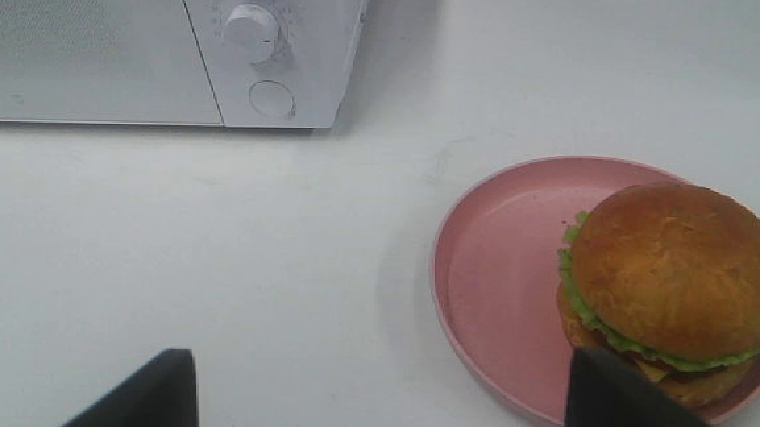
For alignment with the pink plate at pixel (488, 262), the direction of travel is right.
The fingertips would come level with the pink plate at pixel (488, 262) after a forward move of 30.4 cm.
